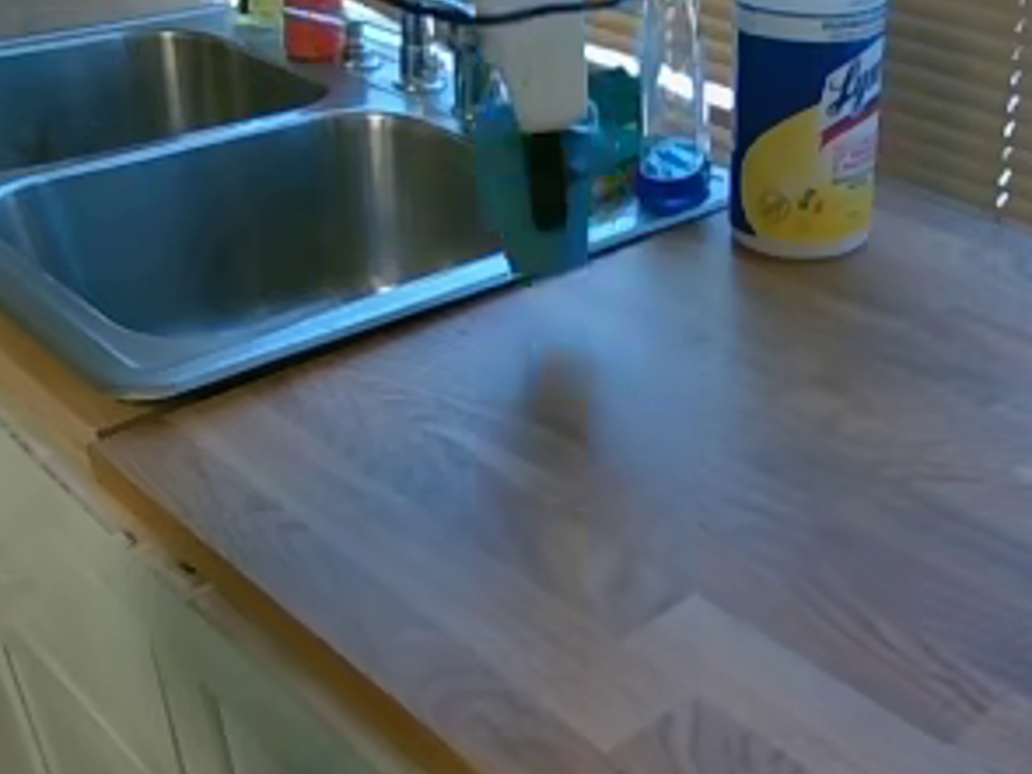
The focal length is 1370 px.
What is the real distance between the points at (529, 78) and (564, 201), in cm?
14.4
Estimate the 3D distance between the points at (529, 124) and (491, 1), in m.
0.063
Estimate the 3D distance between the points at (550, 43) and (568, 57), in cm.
1.1
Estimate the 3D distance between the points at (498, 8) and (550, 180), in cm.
15.3
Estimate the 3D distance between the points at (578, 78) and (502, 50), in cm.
4.1
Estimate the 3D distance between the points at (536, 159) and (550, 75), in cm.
11.6
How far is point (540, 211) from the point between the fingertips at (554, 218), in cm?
1.6
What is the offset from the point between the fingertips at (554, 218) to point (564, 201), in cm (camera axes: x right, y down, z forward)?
0.8, -0.8, -1.6
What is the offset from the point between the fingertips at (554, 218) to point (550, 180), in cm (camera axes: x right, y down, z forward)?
0.1, -1.8, -2.9
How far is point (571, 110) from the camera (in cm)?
69.8
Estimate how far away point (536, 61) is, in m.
0.681
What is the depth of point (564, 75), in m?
0.688
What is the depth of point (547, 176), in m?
0.809
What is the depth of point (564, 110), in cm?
69.7
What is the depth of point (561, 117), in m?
0.700
